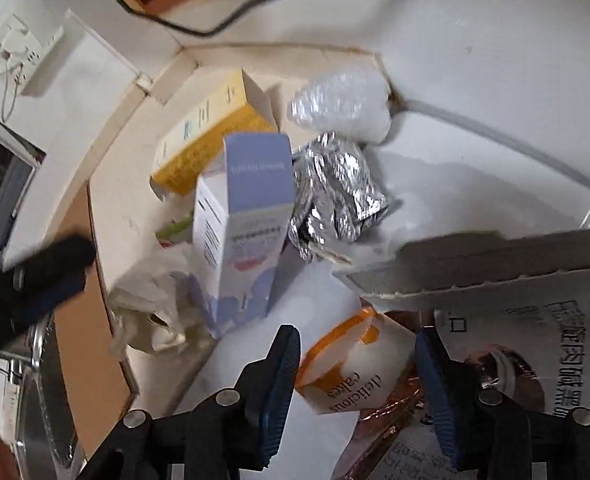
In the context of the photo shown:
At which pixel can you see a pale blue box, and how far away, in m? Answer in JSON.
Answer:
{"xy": [241, 232], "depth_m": 0.141}

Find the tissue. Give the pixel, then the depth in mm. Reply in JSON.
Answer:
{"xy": [151, 301], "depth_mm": 158}

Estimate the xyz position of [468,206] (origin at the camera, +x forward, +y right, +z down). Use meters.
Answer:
(0.150, 0.089, -0.018)

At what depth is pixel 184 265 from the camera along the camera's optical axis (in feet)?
0.555

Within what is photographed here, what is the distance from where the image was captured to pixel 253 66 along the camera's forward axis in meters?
0.336

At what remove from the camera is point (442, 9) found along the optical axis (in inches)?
4.39

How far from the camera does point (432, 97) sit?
178 millimetres

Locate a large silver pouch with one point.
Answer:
(525, 317)

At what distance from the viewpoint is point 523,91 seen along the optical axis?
0.115 meters

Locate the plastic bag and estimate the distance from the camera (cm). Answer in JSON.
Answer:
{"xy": [341, 105], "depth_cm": 18.6}

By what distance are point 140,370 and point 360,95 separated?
0.922 ft

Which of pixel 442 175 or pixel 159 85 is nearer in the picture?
pixel 442 175

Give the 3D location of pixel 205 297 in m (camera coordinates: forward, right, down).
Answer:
(0.170, -0.049, 0.030)

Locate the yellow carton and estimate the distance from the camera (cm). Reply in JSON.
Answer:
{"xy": [209, 138], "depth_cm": 26.7}

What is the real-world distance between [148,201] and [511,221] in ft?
1.180

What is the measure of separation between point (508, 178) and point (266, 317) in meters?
0.163

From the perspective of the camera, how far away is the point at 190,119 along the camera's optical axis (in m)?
0.291

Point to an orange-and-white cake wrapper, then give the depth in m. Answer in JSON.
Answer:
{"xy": [352, 369], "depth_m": 0.107}

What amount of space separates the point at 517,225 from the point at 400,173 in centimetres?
7.5

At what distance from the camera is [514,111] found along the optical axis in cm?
13.1

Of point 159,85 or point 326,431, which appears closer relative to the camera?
point 326,431

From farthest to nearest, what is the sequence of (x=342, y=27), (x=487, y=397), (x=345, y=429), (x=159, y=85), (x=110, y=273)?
(x=159, y=85)
(x=110, y=273)
(x=342, y=27)
(x=345, y=429)
(x=487, y=397)

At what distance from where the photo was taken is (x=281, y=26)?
22.6 centimetres
